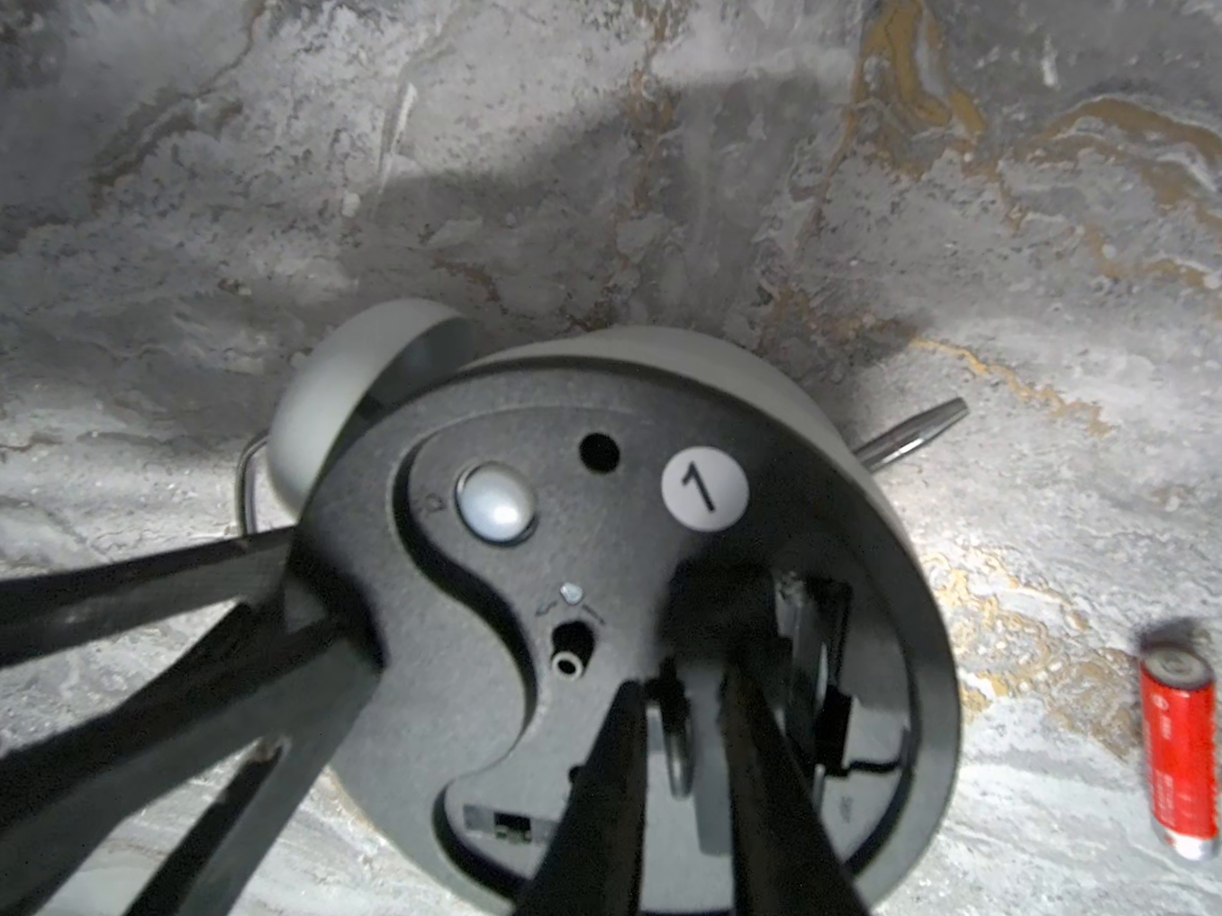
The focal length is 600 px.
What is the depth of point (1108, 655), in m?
0.147
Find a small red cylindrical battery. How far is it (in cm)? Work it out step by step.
Pixel: (1173, 674)
Edges: (1176, 647), (1183, 855)
Apparent size = √((1183 − 1176)² + (855 − 647)²) = 208 px
True size ≈ 5.0 cm
Distance from the camera = focal length × true size / apparent size = 600 × 5.0 / 208 = 14.4 cm
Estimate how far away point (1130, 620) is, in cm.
14.3
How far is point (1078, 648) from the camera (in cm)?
14.7
